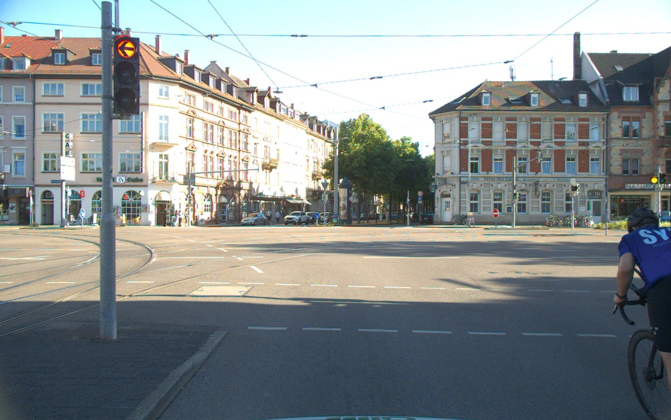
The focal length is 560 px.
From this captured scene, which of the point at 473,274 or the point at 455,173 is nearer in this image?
the point at 473,274

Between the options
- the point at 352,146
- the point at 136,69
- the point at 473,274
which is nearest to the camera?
the point at 136,69

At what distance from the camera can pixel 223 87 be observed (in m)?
72.1

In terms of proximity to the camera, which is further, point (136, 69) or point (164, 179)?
point (164, 179)

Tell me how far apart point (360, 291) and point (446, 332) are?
124 inches

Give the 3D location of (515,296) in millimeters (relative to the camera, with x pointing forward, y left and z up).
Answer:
(9872, -3050, -1503)

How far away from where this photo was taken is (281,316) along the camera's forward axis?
7.75 metres

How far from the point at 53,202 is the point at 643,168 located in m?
60.6

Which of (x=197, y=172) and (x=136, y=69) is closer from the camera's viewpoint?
(x=136, y=69)

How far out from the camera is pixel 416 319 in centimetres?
771

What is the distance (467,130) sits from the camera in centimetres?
5794

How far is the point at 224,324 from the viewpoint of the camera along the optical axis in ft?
23.3

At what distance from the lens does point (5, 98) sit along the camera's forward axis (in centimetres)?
5687

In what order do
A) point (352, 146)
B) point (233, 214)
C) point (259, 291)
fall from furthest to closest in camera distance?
point (233, 214) > point (352, 146) > point (259, 291)

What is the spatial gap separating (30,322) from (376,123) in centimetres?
6463

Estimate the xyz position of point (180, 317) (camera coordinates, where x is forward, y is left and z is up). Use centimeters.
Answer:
(745, 211, -140)

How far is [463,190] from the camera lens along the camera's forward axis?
57902 mm

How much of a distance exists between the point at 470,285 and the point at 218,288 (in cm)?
486

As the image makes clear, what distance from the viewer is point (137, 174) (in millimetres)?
57131

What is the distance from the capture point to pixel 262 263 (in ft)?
47.9

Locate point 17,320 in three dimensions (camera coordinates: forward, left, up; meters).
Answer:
(7.13, 4.09, -1.37)

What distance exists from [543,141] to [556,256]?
1702 inches

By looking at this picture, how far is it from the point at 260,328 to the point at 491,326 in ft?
9.93
